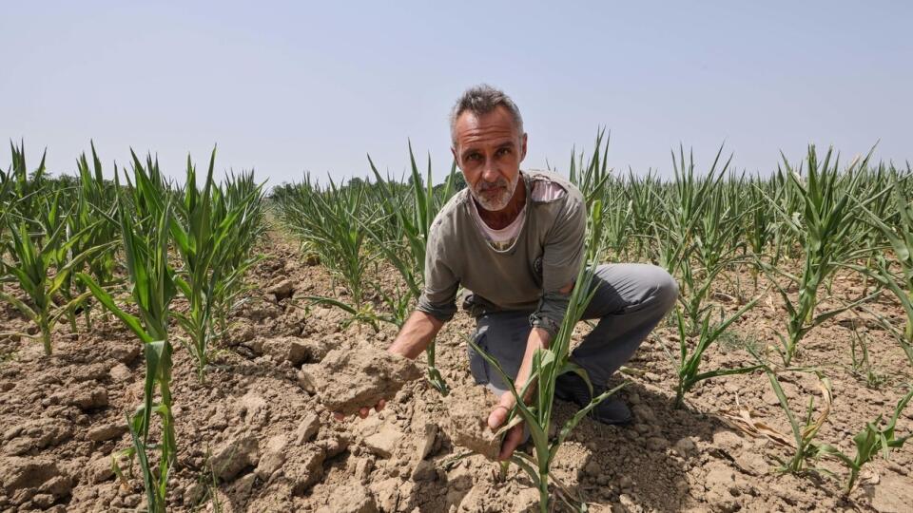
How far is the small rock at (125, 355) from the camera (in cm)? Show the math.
Endpoints: (109, 351), (140, 353)
Actual size: about 11.2 cm
Apparent size = sqrt((140 - 109)^2 + (353 - 351)^2) = 31 px
Focal length: about 490 px
Depth = focal length * actual size / apparent size = 490 * 11.2 / 31 = 177.0 cm
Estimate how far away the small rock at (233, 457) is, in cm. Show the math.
Endpoints: (211, 469), (258, 441)
Actual size: about 14.3 cm
Apparent size = sqrt((258 - 211)^2 + (469 - 441)^2) = 55 px
Depth = focal length * actual size / apparent size = 490 * 14.3 / 55 = 127.4 cm
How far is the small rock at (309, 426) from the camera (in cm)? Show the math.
Endpoints: (317, 414), (298, 443)
Actual size: about 9.7 cm
Apparent size = sqrt((317 - 298)^2 + (443 - 414)^2) = 35 px
Depth = focal length * actual size / apparent size = 490 * 9.7 / 35 = 135.8 cm
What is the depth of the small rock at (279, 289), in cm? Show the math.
Endpoints: (267, 289), (295, 289)
Actual size: about 16.0 cm
Apparent size = 295 - 267 = 28 px
Depth = focal length * actual size / apparent size = 490 * 16.0 / 28 = 280.0 cm
